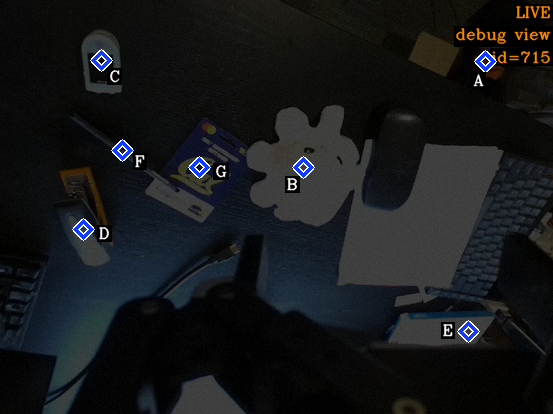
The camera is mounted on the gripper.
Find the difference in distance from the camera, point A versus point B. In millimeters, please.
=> 783mm
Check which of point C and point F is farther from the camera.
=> Point F
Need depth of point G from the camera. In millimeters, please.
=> 595mm
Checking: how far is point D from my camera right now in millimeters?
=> 520mm
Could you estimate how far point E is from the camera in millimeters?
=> 925mm
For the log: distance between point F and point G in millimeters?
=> 98mm
